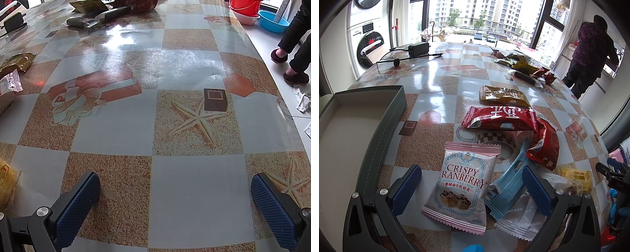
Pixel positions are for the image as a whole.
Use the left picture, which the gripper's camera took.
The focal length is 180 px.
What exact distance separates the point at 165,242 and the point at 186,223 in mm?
17

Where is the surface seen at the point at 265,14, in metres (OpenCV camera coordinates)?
(1.083, -1.153, 1.327)

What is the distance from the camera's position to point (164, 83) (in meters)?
0.163

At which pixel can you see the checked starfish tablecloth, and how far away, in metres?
[191,109], 0.144 metres

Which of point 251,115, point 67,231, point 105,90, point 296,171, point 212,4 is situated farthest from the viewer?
point 212,4

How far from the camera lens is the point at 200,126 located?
0.441ft

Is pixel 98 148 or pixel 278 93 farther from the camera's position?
pixel 278 93

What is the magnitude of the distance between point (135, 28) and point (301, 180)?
0.878 ft

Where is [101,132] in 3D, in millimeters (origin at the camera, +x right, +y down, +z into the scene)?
(-42, 5, 139)

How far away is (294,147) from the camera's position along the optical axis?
0.115 metres

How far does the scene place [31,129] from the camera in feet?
0.477

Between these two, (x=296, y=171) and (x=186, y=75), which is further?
(x=186, y=75)

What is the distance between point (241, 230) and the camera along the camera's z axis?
3.47 inches

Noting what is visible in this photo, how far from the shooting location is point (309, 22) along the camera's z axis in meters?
0.692

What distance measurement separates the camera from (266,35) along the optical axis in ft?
4.090

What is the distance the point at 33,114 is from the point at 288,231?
0.219 metres

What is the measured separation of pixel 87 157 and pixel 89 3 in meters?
0.288

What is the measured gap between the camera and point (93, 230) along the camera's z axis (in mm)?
97
